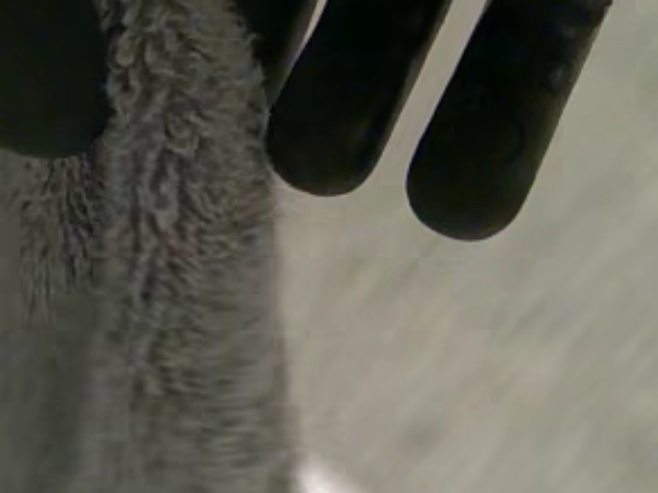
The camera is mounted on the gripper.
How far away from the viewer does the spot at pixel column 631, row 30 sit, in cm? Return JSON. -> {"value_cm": 63.4}
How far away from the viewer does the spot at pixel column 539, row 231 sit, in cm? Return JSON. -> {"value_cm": 66.1}
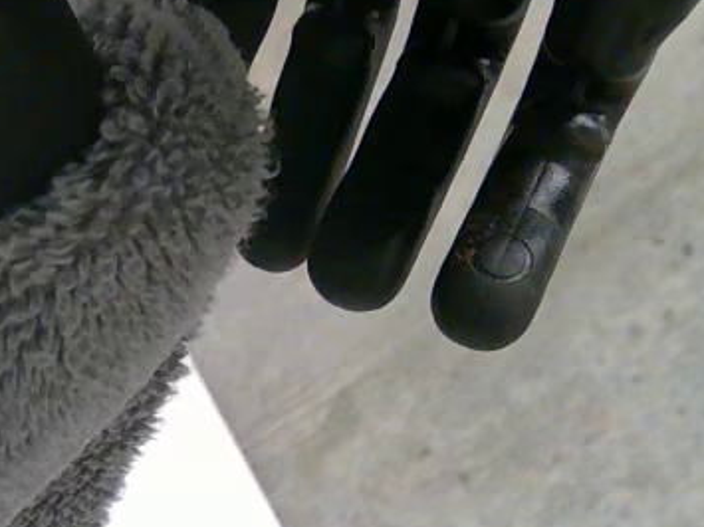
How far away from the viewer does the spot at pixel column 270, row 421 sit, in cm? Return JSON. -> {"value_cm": 75.2}
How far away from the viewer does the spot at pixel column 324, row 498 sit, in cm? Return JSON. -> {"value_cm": 71.6}
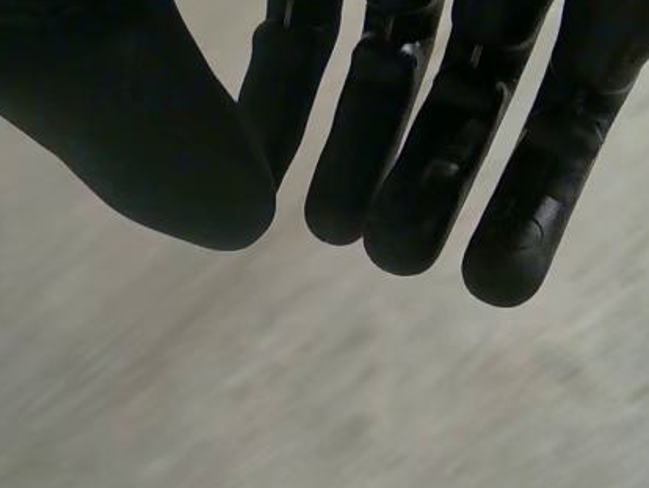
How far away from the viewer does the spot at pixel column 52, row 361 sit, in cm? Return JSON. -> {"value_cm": 54.5}
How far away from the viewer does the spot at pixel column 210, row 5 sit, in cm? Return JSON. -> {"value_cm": 71.2}
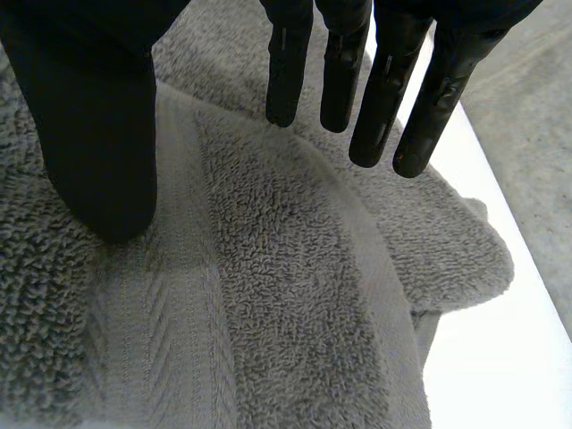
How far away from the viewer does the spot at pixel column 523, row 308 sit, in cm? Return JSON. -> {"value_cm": 40.3}
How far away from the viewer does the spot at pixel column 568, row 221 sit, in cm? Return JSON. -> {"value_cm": 44.5}
